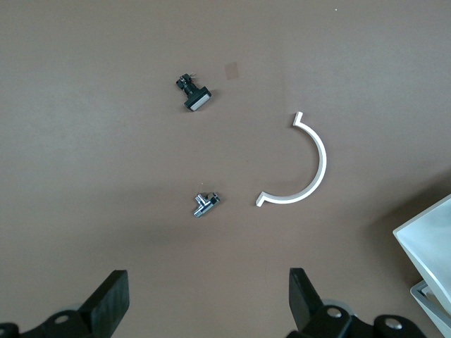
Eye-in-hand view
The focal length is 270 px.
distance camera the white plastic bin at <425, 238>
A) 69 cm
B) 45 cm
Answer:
B)
